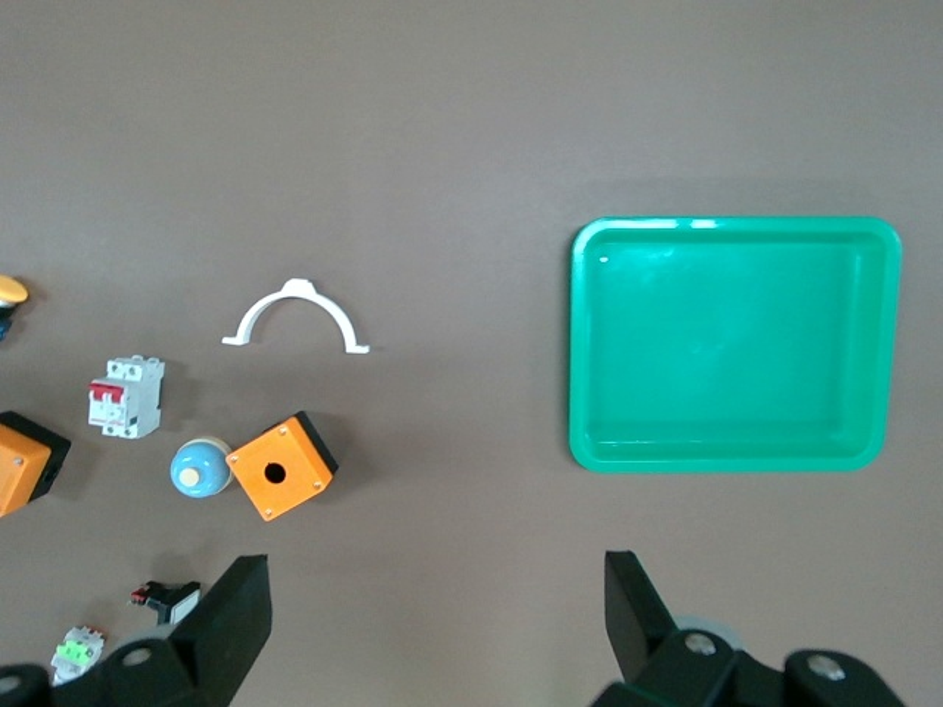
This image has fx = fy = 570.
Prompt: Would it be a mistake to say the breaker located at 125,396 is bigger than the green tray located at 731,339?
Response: Yes

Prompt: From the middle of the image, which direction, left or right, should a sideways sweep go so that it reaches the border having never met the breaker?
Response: Right

